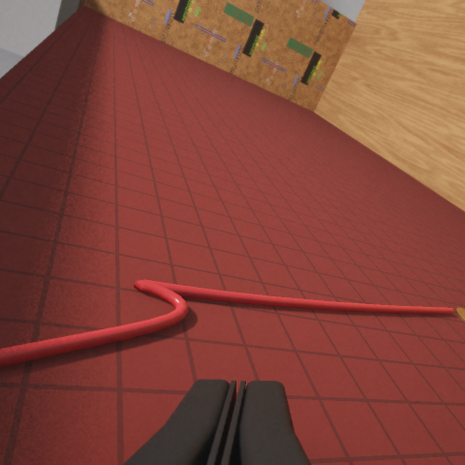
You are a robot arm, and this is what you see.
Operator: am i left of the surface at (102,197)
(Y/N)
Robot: N
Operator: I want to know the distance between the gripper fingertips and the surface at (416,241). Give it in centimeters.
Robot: Approximately 36.6 cm.
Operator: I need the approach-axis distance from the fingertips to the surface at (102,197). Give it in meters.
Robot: 0.108 m along the approach axis.
